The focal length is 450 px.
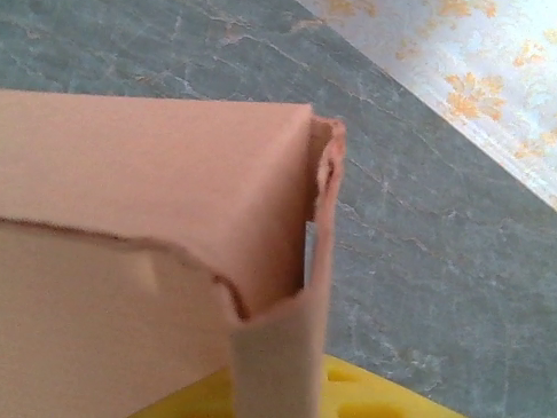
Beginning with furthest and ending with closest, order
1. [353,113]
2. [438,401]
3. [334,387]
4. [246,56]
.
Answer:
[353,113], [246,56], [438,401], [334,387]

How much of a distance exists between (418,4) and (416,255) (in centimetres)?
19.7

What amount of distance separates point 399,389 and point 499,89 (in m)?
0.360

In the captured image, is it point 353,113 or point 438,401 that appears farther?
point 353,113

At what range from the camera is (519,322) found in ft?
1.180

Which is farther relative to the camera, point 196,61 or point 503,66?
point 503,66

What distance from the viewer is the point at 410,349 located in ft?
1.018

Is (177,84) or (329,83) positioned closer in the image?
(177,84)

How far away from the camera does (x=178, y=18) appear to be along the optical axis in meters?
0.332

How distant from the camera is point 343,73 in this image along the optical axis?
380 mm

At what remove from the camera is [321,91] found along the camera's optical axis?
36.3 cm

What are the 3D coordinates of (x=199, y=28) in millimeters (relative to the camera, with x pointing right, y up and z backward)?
(-59, 136, -337)

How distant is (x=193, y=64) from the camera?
0.323 meters

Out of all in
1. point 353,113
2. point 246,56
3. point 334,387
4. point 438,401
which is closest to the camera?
point 334,387

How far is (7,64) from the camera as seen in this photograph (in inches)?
10.62

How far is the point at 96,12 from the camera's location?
30.7 cm

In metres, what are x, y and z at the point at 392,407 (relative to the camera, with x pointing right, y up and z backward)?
(0.018, -0.031, -0.070)

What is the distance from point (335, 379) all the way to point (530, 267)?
1.229ft

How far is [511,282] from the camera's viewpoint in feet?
1.223

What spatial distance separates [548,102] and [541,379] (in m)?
0.222

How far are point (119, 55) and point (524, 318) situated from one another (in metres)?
0.371

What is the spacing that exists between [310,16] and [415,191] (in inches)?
6.98

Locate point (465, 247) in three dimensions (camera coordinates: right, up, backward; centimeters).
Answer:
(15.5, -3.2, -36.6)
